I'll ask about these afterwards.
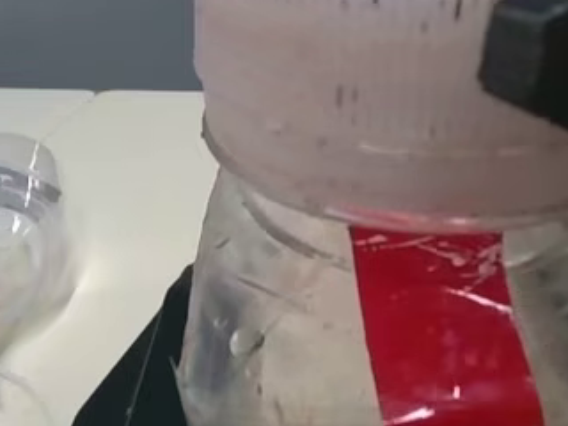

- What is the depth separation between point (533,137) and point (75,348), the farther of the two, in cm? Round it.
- Looks like 24 cm.
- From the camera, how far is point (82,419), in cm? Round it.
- Roughly 6 cm from the viewpoint.
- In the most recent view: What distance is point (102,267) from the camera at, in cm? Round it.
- 36 cm, roughly.
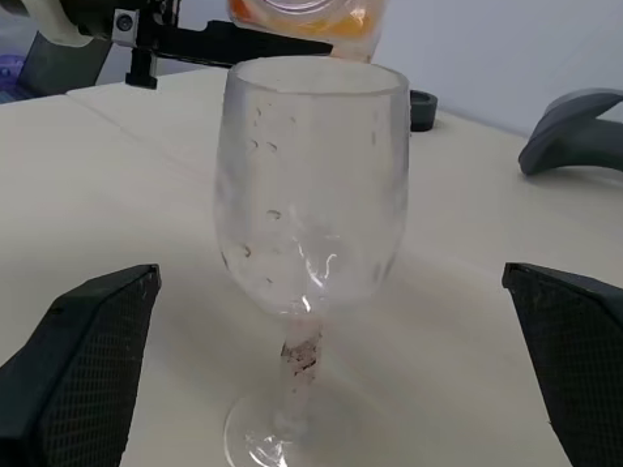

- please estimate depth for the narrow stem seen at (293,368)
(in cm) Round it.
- It's 22 cm away.
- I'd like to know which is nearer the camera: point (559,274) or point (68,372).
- Point (68,372) is the nearer one.
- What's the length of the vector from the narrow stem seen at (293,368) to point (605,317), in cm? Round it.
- Around 16 cm, point to point.
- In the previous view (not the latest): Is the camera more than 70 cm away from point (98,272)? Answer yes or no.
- no
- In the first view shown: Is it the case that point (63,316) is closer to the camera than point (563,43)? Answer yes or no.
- no
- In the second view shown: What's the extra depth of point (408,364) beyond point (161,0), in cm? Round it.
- Depth difference is 8 cm.
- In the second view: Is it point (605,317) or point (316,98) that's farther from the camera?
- Point (316,98) is the farther one.
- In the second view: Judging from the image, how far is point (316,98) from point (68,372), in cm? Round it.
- Looks like 11 cm.
